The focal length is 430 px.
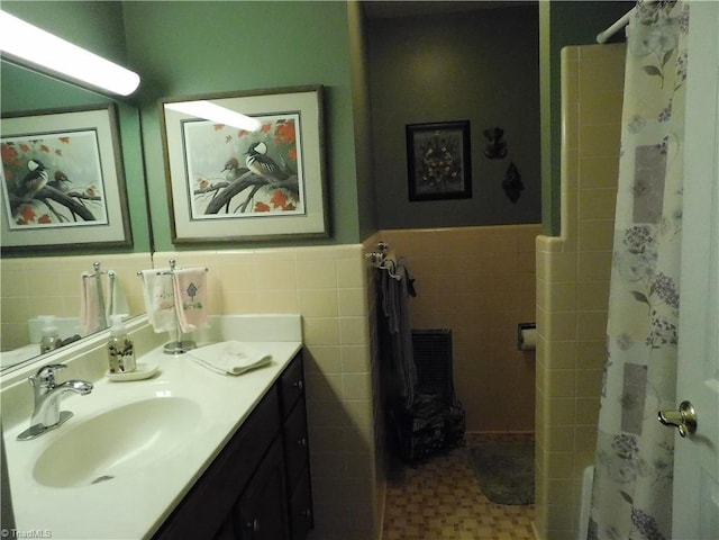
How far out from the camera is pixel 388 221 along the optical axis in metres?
2.57

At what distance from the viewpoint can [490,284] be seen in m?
2.51

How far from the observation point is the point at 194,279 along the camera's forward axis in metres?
1.62

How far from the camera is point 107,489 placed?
792mm

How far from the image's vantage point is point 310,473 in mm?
1739

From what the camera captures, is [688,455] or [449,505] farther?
[449,505]

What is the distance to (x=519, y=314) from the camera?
2506mm

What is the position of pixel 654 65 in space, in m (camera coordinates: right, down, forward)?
(0.80, -0.55, 1.15)

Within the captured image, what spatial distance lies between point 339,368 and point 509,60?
1.93 m

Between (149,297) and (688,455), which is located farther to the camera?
(149,297)

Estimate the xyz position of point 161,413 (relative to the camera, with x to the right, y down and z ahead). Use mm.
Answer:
(-570, 412, 1227)

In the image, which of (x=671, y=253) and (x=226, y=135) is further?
(x=226, y=135)

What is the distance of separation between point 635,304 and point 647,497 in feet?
1.71

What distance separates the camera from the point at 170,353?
5.29ft

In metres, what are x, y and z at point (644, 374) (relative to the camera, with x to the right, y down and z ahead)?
(0.84, 0.31, 1.26)

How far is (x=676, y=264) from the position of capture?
1002mm

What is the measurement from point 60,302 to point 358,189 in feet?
3.56

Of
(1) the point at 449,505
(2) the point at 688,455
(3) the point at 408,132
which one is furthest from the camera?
(3) the point at 408,132

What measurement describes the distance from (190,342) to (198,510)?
93cm

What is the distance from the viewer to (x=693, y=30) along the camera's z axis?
0.82 metres

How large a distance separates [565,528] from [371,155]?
6.27ft

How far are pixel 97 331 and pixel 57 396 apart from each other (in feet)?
1.41

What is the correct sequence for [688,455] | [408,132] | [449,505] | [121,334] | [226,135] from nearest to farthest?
[688,455]
[121,334]
[226,135]
[449,505]
[408,132]
